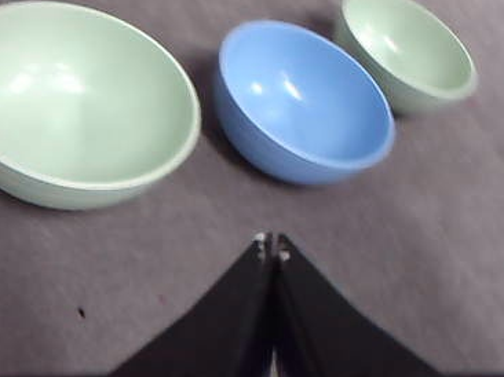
Query: What's the remaining forward stroke to the pale green bowl near (68, 101) (m)? A rough figure will do.
Result: 0.27 m
Query: I want to know how far the blue bowl near (307, 101) is from the camera. In m, please. A rough figure will do.
Result: 0.50 m
Query: can u tell if the blue bowl near (307, 101) is left or right of gripper
Result: right
Query: is the pale green bowl near (68, 101) on the gripper's right side
True or false?
Result: false
